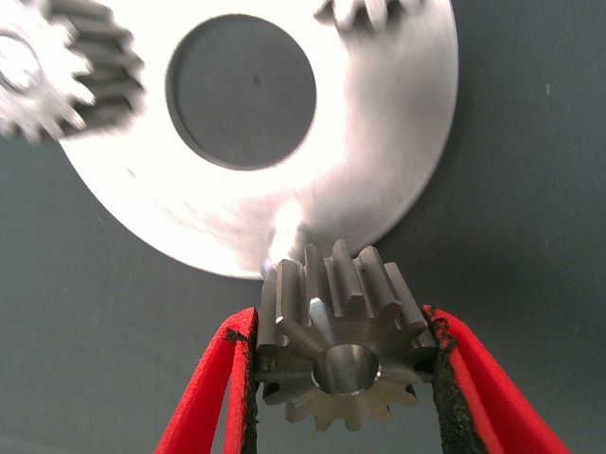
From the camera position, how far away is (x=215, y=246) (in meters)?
0.149

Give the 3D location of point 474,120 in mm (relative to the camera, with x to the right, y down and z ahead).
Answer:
(59, -36, 129)

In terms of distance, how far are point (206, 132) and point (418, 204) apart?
0.086 m

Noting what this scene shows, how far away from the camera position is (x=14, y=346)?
19.2cm

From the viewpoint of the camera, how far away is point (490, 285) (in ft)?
0.514

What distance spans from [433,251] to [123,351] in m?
0.162

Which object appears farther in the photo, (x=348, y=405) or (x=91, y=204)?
(x=91, y=204)

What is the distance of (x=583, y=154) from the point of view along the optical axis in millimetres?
131

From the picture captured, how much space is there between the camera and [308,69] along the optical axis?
4.91 inches

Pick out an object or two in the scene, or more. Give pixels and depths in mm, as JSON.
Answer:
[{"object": "smaller gear", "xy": [342, 348], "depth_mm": 84}]

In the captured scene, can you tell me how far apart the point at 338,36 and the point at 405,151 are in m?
0.045

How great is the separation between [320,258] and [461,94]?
80 millimetres

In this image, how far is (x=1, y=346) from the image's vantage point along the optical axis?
0.631ft

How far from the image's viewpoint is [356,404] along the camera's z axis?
3.38 inches

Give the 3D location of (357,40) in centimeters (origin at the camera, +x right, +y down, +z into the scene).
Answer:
(1.6, -5.8, 11.6)

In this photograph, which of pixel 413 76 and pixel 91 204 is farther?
pixel 91 204

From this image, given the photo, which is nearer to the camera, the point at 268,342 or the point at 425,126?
the point at 268,342

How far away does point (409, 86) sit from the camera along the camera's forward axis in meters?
0.121
